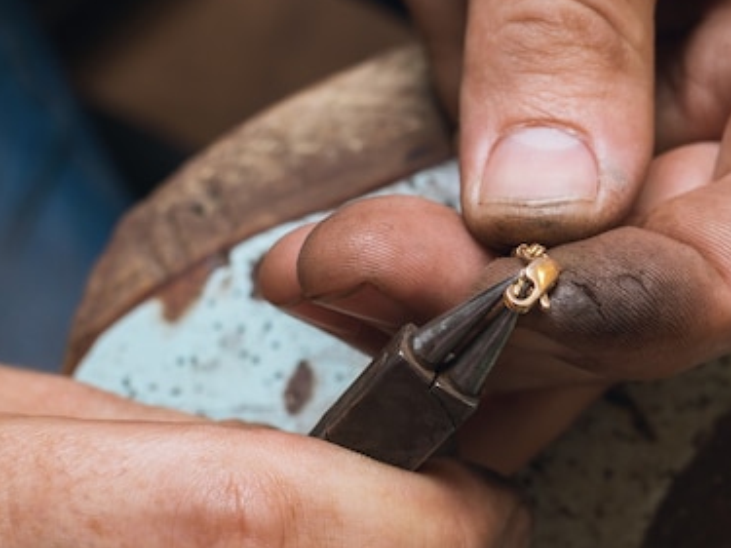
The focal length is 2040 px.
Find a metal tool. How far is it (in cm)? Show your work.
Position in the image: (435, 371)
Edges: (346, 447), (554, 262)
Size in the image = √((554 - 346)² + (447 - 262)²) = 278 px
Physical size ≈ 3.4 cm
Depth = focal length × physical size / size in the image = 2040 × 3.4 / 278 = 24.9 cm
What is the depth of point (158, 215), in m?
0.342
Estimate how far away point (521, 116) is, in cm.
27.1
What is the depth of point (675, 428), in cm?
31.6
